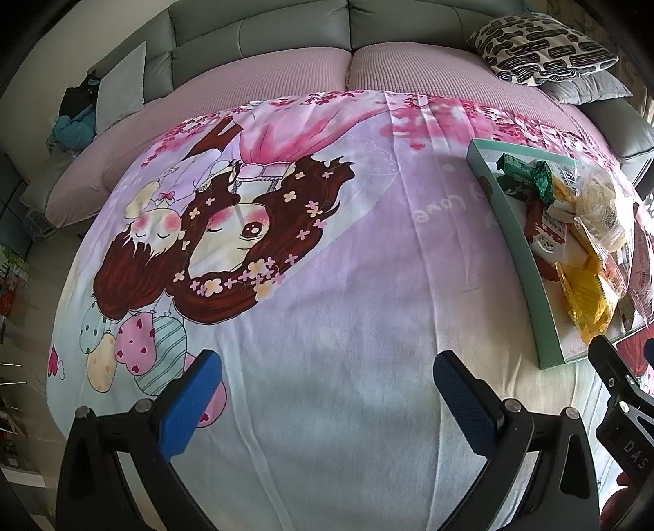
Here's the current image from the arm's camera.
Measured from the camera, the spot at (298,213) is 21.8 centimetres away.
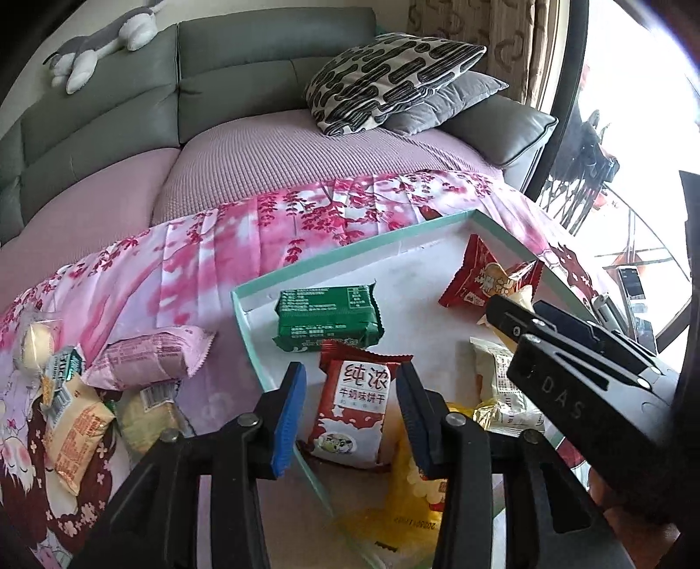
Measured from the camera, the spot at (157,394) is 14.7 centimetres away.
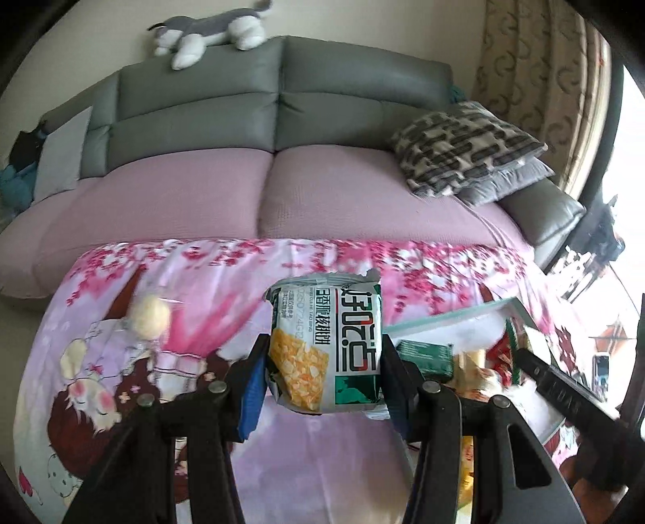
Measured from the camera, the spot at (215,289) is 32.5 centimetres away.
